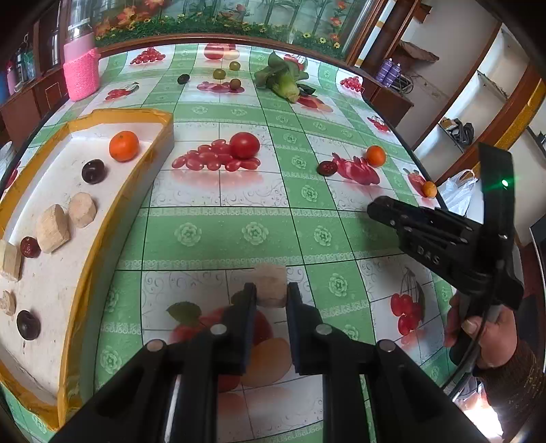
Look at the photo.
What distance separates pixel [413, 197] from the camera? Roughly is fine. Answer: Its depth is about 297 mm.
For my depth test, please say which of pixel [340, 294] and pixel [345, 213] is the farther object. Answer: It's pixel [345, 213].
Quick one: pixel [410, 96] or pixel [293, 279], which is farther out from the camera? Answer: Farther: pixel [410, 96]
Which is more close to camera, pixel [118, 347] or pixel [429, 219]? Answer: Pixel [118, 347], by the look of it.
